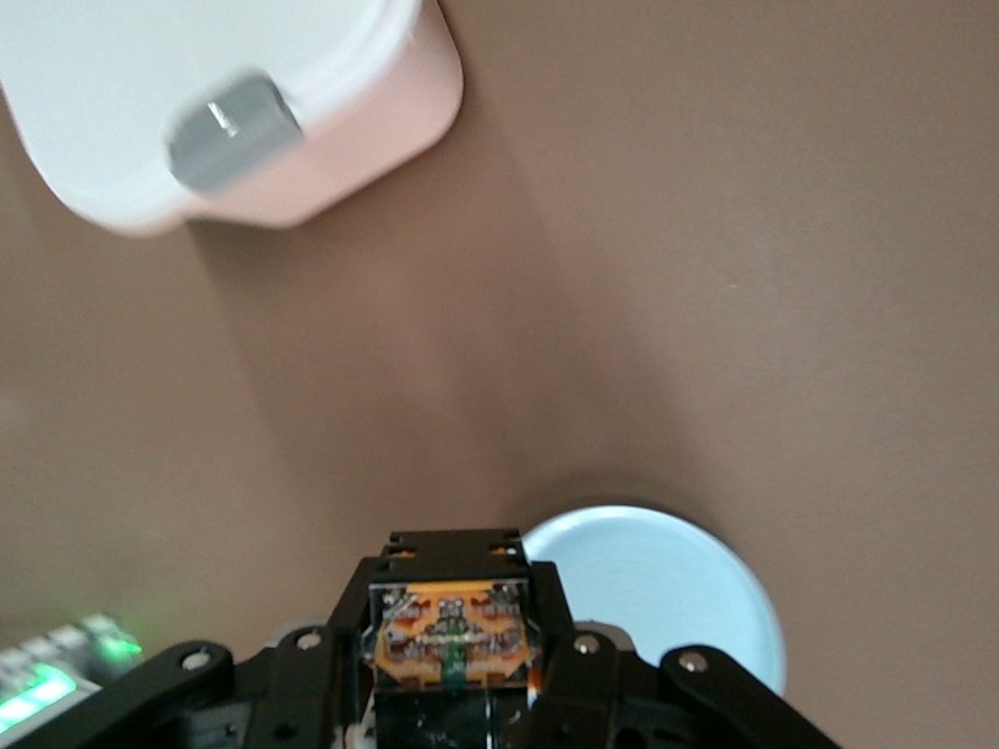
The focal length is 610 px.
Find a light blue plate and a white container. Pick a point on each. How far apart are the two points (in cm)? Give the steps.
Light blue plate: pixel (643, 570), depth ≈ 39.0 cm
White container: pixel (164, 113), depth ≈ 29.0 cm
Difference in the image plane ≈ 35.9 cm
Depth difference = 39.0 − 29.0 = 10.0 cm
Straight-line distance = √(difference in the image plane² + depth difference²) = √(35.9² + 10.0²) = 37.3 cm
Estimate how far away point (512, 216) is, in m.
0.407
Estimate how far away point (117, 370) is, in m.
0.514
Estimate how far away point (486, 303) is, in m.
0.416
